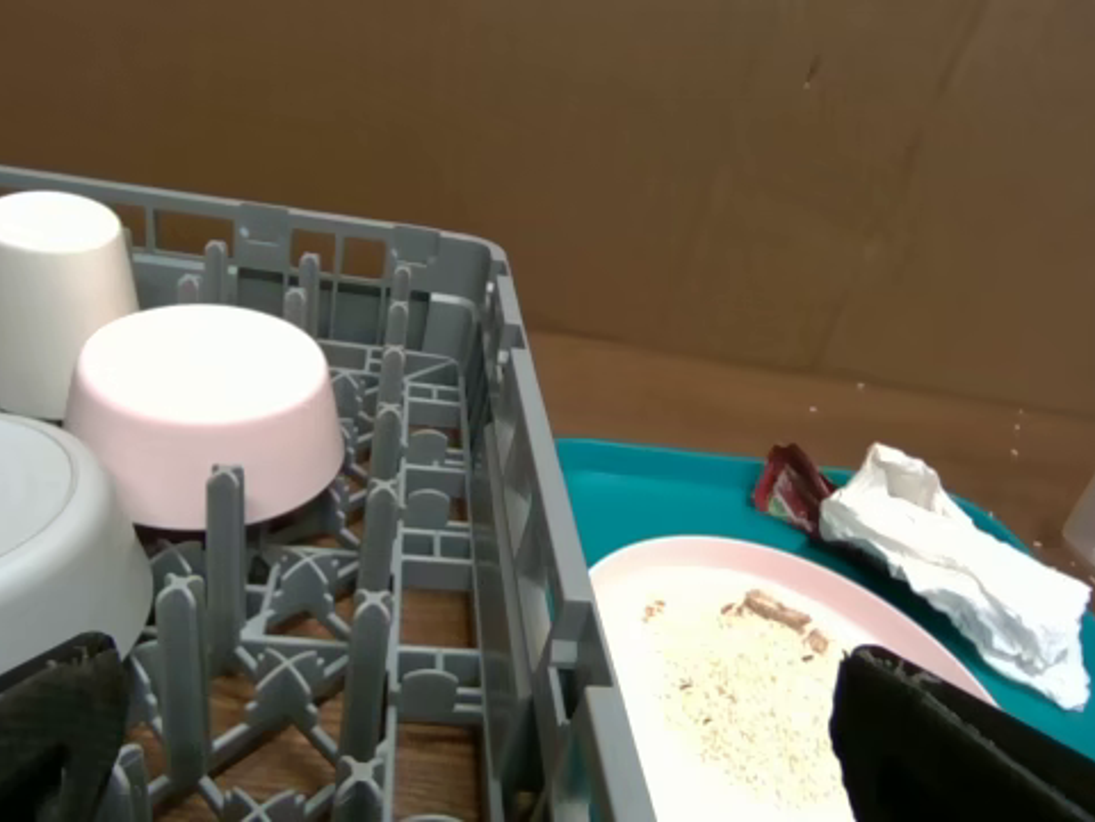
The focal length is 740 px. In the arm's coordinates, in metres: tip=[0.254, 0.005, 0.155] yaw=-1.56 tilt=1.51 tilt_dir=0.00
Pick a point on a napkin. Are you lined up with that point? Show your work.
Napkin: at (1007, 597)
Where the gripper would land if lowered straight down: below the image
Offset right in the image ~ 0.289 m
Offset up in the image ~ 0.204 m
Image right, in the arm's axes = (cos(yaw), sin(yaw)) = (cos(-1.56), sin(-1.56)) = (0.011, -1.000)
Image up, in the arm's axes = (-sin(yaw), cos(yaw)) = (1.000, 0.011)
Move = offset right * image right + offset up * image up = 0.289 * (0.011, -1.000) + 0.204 * (1.000, 0.011) = (0.207, -0.287) m
Goal = tip + move = (0.254, 0.005) + (0.207, -0.287) = (0.461, -0.282) m
Distance to move = sqrt(0.207**2 + (-0.287)**2) = 0.354 m
Lined up (within 0.02 m)? 0.354 >= 0.02, so no
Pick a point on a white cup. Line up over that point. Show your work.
White cup: at (53, 263)
Where the gripper would land if lowered straight down: below the image
Offset right in the image ~ -0.173 m
Offset up in the image ~ 0.235 m
Image right, in the arm's axes = (cos(yaw), sin(yaw)) = (cos(-1.56), sin(-1.56)) = (0.011, -1.000)
Image up, in the arm's axes = (-sin(yaw), cos(yaw)) = (1.000, 0.011)
Move = offset right * image right + offset up * image up = -0.173 * (0.011, -1.000) + 0.235 * (1.000, 0.011) = (0.233, 0.176) m
Goal = tip + move = (0.254, 0.005) + (0.233, 0.176) = (0.487, 0.181) m
Distance to move = sqrt(0.233**2 + 0.176**2) = 0.292 m
Lined up before moving (within 0.02 m)? 0.292 >= 0.02, so no
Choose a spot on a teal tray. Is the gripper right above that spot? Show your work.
Teal tray: at (651, 492)
Where the gripper would land if lowered straight down: below the image
Offset right in the image ~ 0.133 m
Offset up in the image ~ 0.294 m
Image right, in the arm's axes = (cos(yaw), sin(yaw)) = (cos(-1.56), sin(-1.56)) = (0.011, -1.000)
Image up, in the arm's axes = (-sin(yaw), cos(yaw)) = (1.000, 0.011)
Move = offset right * image right + offset up * image up = 0.133 * (0.011, -1.000) + 0.294 * (1.000, 0.011) = (0.295, -0.130) m
Goal = tip + move = (0.254, 0.005) + (0.295, -0.130) = (0.549, -0.125) m
Distance to move = sqrt(0.295**2 + (-0.130)**2) = 0.322 m
Lined up (within 0.02 m)? 0.322 >= 0.02, so no
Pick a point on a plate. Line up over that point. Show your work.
Plate: at (676, 562)
Where the gripper would land if lowered straight down: below the image
Offset right in the image ~ 0.120 m
Offset up in the image ~ 0.204 m
Image right, in the arm's axes = (cos(yaw), sin(yaw)) = (cos(-1.56), sin(-1.56)) = (0.011, -1.000)
Image up, in the arm's axes = (-sin(yaw), cos(yaw)) = (1.000, 0.011)
Move = offset right * image right + offset up * image up = 0.120 * (0.011, -1.000) + 0.204 * (1.000, 0.011) = (0.205, -0.118) m
Goal = tip + move = (0.254, 0.005) + (0.205, -0.118) = (0.459, -0.113) m
Distance to move = sqrt(0.205**2 + (-0.118)**2) = 0.237 m
Lined up before moving (within 0.02 m)? 0.237 >= 0.02, so no
